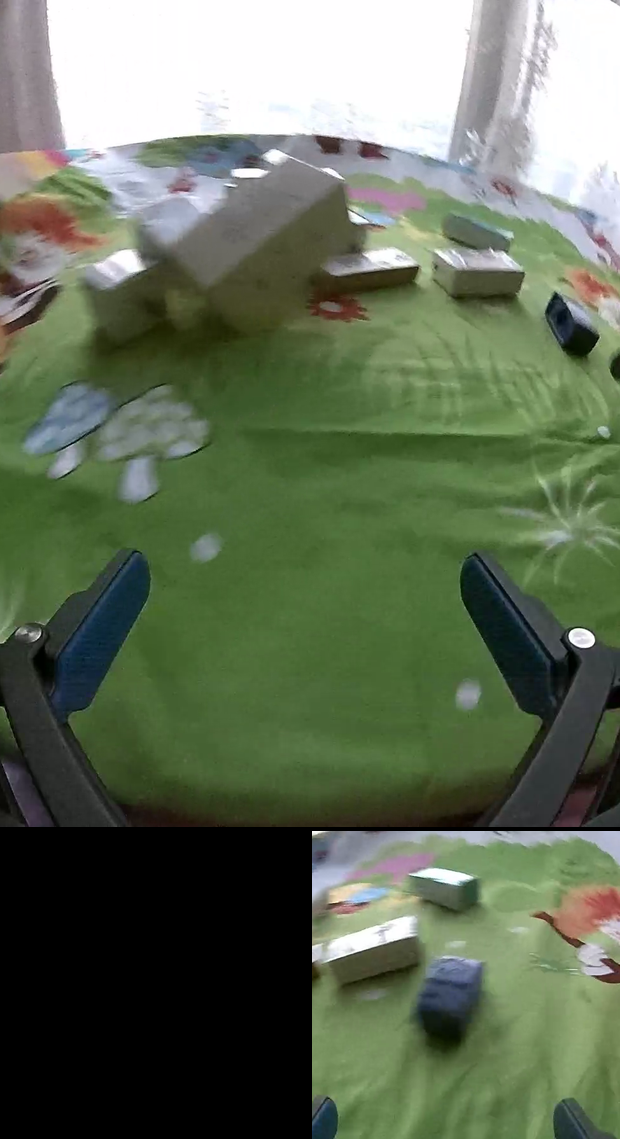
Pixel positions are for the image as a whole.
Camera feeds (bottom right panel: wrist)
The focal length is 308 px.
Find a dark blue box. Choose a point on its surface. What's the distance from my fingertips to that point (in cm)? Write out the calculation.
Where the fingertips would meet: pixel (447, 1100), depth ≈ 12.9 cm
Dark blue box: pixel (450, 998), depth ≈ 16.3 cm
Forward = object depth − fingertip depth = 16.3 − 12.9 = 3.4 cm
Right of the fingertips ≈ 0.2 cm
Down from the fingertips ≈ -4.6 cm
Straight-line distance = √(forward² + right² + down²) = √(3.4² + 0.2² + (-4.6)²) = 5.7 cm
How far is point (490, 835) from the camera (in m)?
0.345
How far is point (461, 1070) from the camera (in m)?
0.161
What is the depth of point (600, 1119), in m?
0.126
